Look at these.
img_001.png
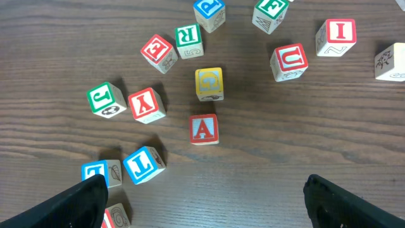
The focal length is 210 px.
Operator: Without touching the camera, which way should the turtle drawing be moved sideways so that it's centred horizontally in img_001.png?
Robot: Left
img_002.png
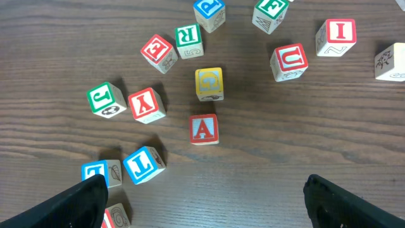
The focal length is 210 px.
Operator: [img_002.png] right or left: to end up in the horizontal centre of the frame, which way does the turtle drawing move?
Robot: Left
